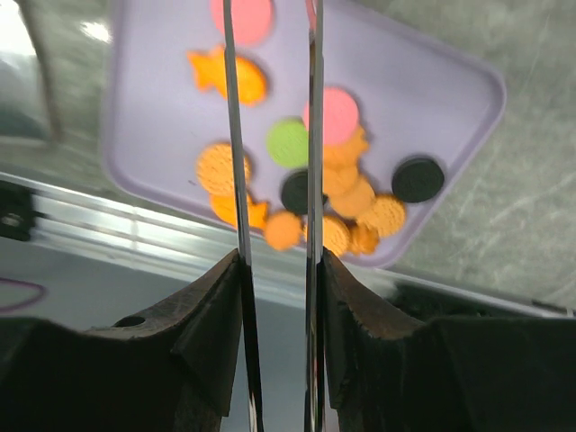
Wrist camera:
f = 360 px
Relative to the camera, the spot at pixel column 523, row 139 sits at a depth of 308 millimetres.
Measured point to point, the spot at pixel column 204, row 314 and the spot at pixel column 171, row 31 are 258 millimetres apart.
Looking through the camera, the spot at pixel column 55, row 201 is about 366 millimetres away.
Along the camera's viewing axis, the spot at pixel column 204, row 314 is 84 millimetres out.
